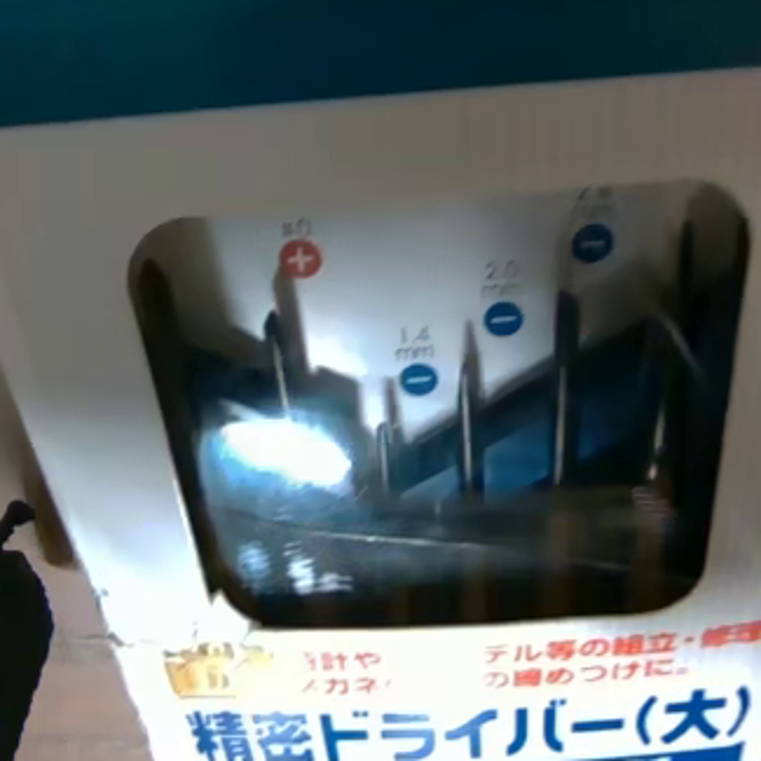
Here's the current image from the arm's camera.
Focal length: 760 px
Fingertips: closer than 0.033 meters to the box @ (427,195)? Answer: no
